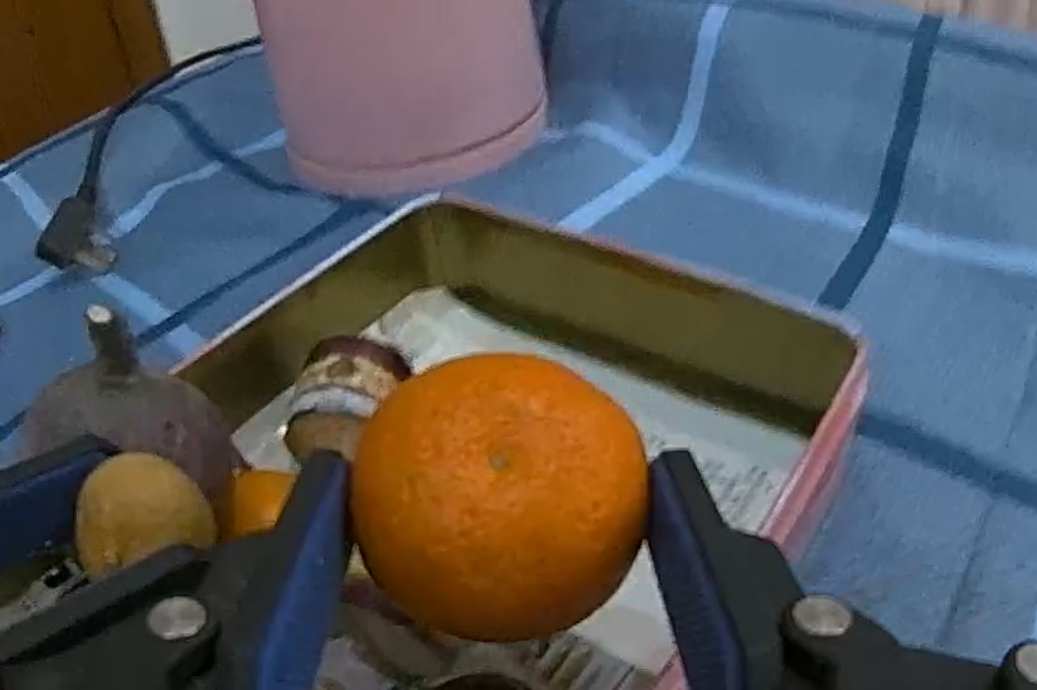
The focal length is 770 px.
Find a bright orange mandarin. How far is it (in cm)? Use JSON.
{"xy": [499, 485], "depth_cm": 10.1}
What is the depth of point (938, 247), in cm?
26.3
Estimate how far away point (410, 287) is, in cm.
26.0
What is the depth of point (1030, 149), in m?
0.263
